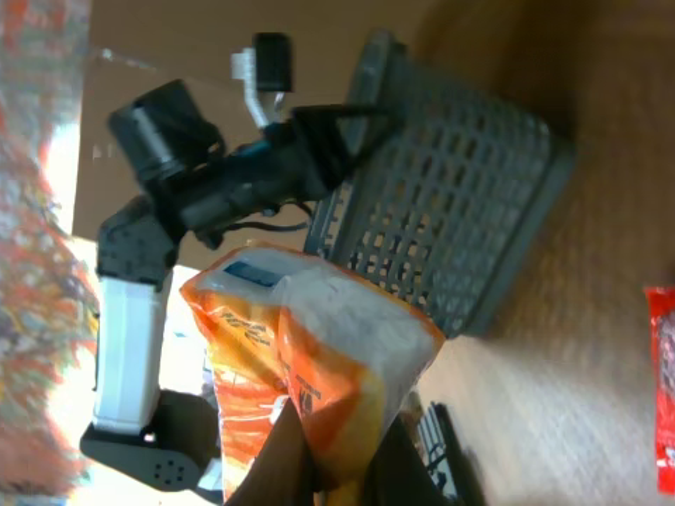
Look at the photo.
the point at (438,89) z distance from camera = 0.526 m
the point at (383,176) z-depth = 0.549 m
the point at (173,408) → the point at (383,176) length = 0.362 m
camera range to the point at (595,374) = 0.465 m
